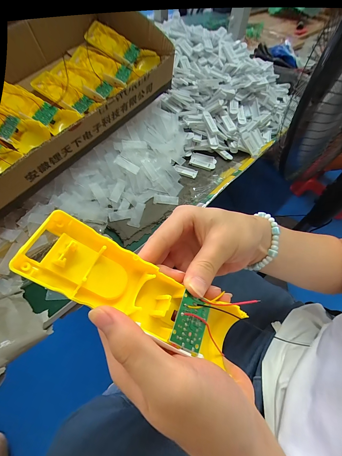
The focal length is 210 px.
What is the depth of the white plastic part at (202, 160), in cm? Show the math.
Edges: (190, 158), (215, 165)
True size ≈ 5.9 cm
Size in the image = √((215 − 190)² + (165 − 158)²) = 26 px
Distance = focal length × true size ÷ size in the image = 210 × 5.9 ÷ 26 = 47.7 cm
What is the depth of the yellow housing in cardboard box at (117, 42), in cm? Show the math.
Edges: (87, 29), (155, 66)
True size ≈ 15.0 cm
Size in the image = √((155 − 87)² + (66 − 29)²) = 77 px
Distance = focal length × true size ÷ size in the image = 210 × 15.0 ÷ 77 = 40.9 cm
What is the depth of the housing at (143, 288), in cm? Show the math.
Edges: (30, 238), (225, 334)
True size ≈ 14.9 cm
Size in the image = √((225 − 30)² + (334 − 238)²) = 217 px
Distance = focal length × true size ÷ size in the image = 210 × 14.9 ÷ 217 = 14.4 cm
